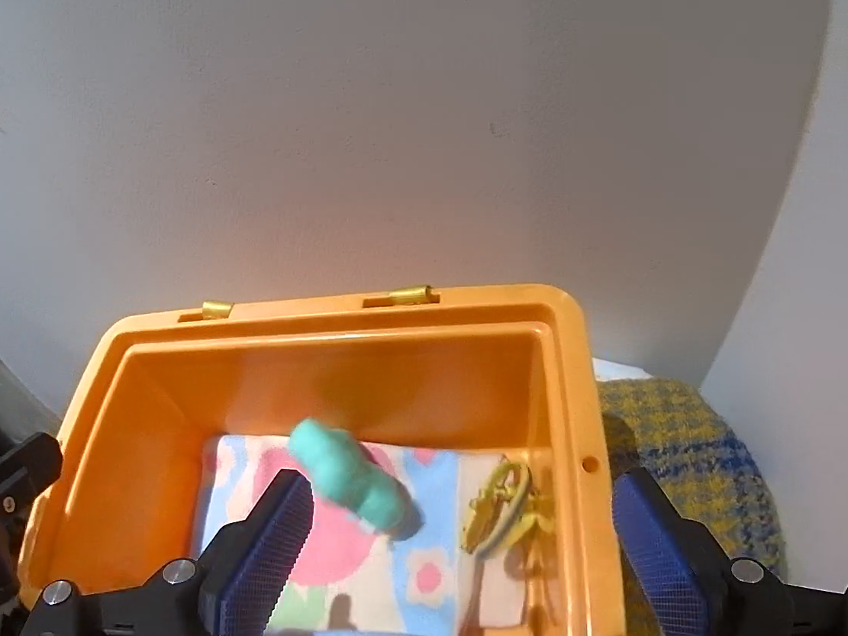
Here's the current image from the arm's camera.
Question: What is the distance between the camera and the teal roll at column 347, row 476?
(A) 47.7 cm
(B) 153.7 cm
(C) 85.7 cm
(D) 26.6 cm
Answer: (D) 26.6 cm

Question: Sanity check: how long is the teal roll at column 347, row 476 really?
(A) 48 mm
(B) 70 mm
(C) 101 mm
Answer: (C) 101 mm

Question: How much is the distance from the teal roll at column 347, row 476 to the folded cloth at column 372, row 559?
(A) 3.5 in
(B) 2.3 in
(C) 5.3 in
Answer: (B) 2.3 in

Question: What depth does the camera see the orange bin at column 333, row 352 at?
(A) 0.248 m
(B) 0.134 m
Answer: (A) 0.248 m

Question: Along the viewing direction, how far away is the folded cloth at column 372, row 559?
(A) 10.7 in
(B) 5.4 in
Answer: (A) 10.7 in

